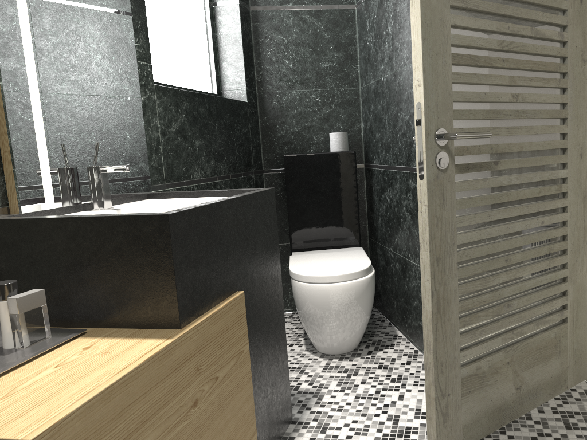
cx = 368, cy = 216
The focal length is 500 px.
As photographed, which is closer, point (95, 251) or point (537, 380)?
point (95, 251)

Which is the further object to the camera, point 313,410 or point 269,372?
point 313,410

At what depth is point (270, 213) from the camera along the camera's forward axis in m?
2.07

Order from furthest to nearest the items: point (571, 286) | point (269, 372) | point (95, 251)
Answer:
point (571, 286)
point (269, 372)
point (95, 251)

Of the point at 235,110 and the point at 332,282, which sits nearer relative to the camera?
the point at 332,282

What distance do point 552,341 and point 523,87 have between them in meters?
1.14

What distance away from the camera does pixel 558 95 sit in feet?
7.11

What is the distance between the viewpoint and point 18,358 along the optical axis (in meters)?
1.23

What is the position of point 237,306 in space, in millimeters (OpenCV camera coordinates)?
(-441, 305, 1685)

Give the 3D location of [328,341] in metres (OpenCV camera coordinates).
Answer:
(-0.23, 0.71, 2.85)

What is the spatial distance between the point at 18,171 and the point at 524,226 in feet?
6.01

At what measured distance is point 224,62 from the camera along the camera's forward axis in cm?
336

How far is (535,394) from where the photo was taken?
2.24 meters

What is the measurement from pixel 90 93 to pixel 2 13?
39 centimetres

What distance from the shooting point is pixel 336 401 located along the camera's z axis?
94.5 inches

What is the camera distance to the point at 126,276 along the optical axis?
1.39 metres

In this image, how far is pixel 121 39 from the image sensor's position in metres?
2.04

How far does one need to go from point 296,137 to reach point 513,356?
2.20m

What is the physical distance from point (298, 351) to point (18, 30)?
83.9 inches

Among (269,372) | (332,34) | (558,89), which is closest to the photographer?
(269,372)

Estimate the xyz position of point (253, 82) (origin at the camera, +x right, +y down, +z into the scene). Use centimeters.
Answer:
(-80, -93, 348)

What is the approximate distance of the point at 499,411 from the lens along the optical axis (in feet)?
6.87

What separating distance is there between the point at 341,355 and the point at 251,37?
2.22 m
